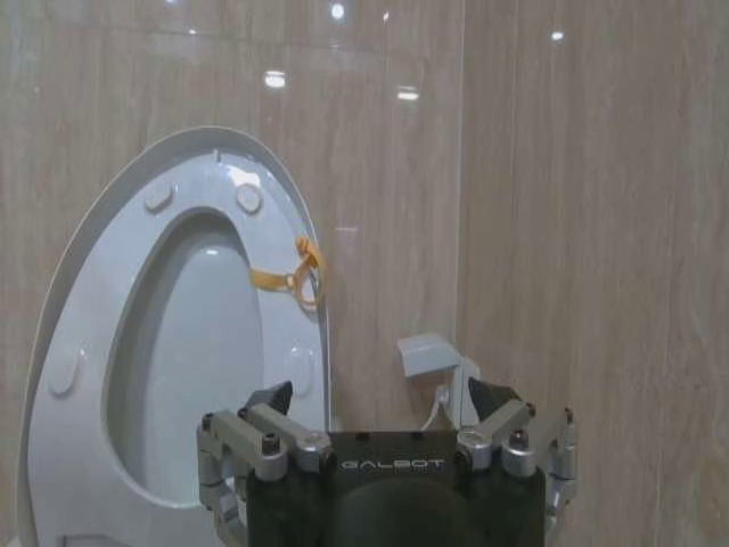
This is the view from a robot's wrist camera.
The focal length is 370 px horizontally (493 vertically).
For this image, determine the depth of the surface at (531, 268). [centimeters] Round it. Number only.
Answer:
55
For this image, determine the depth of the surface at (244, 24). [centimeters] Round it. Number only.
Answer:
81
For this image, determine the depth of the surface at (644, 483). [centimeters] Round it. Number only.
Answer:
35
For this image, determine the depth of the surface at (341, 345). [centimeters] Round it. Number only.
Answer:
83
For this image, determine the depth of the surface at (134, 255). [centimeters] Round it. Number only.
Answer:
49
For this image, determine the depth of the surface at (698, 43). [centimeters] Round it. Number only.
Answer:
32
